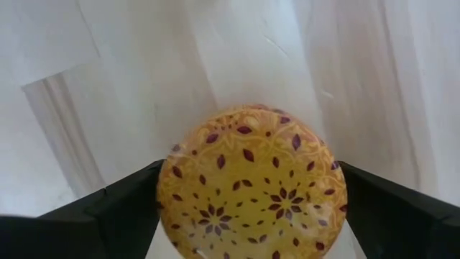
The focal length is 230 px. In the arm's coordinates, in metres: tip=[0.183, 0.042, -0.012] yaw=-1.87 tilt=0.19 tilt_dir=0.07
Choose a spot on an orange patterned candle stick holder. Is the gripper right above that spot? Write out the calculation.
Orange patterned candle stick holder: at (251, 188)
Where the gripper would land: (252, 170)
Gap right in the image ≈ -0.001 m
Gap up in the image ≈ 0.006 m (measured parallel to the ground, though from here the point appears below the landing spot)
Image right, in the arm's axes = (cos(yaw), sin(yaw)) = (cos(-1.87), sin(-1.87)) = (-0.295, -0.956)
Image up, in the arm's axes = (-sin(yaw), cos(yaw)) = (0.956, -0.295)
Move = gap right × image right + gap up × image up = -0.001 × (-0.295, -0.956) + 0.006 × (0.956, -0.295) = (0.006, -0.001) m
Target = tip + move = (0.183, 0.042) + (0.006, -0.001) = (0.189, 0.041) m
Distance to move = √(0.006² + (-0.001)²) = 0.006 m
Lined up (within 0.02 m)? 0.006 < 0.02, so yes
